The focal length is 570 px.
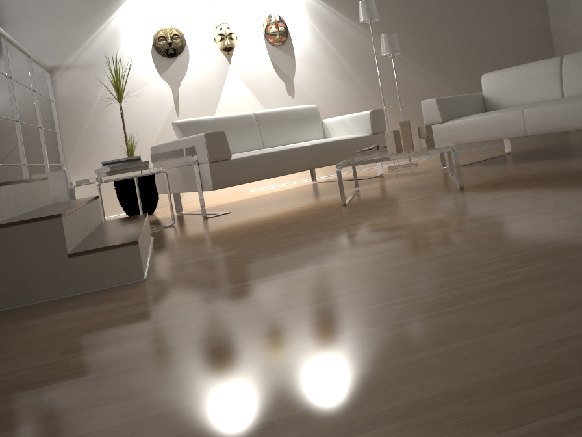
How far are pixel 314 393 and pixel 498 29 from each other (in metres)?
6.21

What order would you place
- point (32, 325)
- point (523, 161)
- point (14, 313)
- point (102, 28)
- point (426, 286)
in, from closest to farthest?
point (426, 286)
point (32, 325)
point (14, 313)
point (523, 161)
point (102, 28)

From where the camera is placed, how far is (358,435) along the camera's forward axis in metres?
0.85

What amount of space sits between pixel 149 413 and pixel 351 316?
0.51 m

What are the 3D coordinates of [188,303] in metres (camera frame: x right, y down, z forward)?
(-0.30, 0.25, 1.74)

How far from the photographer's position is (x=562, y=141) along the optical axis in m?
5.34

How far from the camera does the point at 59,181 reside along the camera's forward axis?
341 centimetres

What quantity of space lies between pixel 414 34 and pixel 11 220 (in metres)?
4.94

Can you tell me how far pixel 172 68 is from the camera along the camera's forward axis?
5.51 m

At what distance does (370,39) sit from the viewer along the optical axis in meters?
5.91

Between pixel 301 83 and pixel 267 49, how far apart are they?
0.50m

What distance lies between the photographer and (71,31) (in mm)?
5273

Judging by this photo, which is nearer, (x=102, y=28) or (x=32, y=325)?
(x=32, y=325)

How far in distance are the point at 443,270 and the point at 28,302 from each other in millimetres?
1465

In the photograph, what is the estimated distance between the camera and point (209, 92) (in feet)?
18.4

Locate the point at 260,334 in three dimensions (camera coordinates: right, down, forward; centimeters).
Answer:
(-7, 26, 135)

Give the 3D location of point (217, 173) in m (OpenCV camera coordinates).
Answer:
(-0.49, -0.30, 3.83)

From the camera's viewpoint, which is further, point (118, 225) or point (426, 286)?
point (118, 225)

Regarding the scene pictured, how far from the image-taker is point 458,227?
2.16 m

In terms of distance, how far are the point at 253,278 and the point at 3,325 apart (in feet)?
2.60

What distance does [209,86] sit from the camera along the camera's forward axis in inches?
220

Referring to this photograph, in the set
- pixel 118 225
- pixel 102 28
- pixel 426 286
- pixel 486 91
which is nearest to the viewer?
pixel 426 286

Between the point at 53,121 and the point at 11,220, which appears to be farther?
the point at 53,121
